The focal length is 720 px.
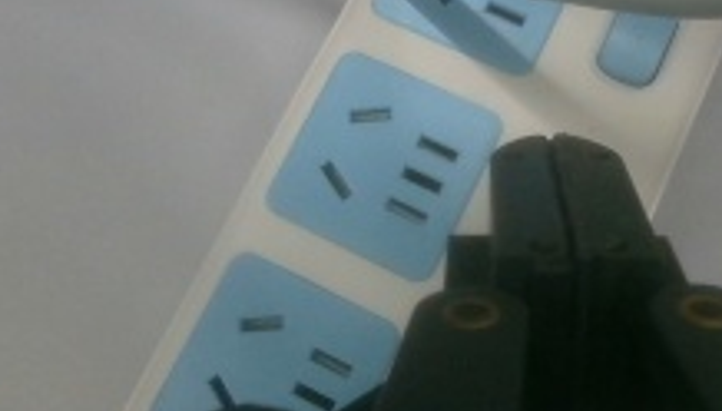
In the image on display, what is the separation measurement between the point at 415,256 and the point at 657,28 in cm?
6.2

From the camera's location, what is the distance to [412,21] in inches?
5.36

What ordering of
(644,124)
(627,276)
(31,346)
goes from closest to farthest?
(627,276) < (644,124) < (31,346)

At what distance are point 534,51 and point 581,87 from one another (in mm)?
11

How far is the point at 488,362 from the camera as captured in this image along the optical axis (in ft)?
0.209

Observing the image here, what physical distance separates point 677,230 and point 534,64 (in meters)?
0.052

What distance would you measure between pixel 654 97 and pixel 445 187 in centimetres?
4.2

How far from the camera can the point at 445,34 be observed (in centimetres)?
13.5

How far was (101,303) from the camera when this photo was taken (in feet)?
0.562

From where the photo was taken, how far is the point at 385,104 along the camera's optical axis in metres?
0.135

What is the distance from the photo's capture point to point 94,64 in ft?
0.589

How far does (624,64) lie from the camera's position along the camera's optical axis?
128 millimetres

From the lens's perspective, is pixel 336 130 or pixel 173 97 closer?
pixel 336 130

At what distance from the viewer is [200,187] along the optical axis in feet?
0.560

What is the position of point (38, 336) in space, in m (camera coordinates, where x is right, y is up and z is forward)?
(-0.069, -0.028, 0.173)

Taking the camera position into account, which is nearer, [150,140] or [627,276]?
[627,276]

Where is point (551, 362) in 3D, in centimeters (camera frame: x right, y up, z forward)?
(2.1, -1.7, 7.7)

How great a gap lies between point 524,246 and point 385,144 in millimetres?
60

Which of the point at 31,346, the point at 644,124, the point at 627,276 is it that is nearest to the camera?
the point at 627,276

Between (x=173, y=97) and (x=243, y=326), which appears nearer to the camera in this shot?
(x=243, y=326)

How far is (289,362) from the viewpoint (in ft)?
0.434

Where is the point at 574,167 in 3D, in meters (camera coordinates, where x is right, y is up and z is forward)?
(0.028, 0.005, 0.092)

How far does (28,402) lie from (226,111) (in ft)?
0.245
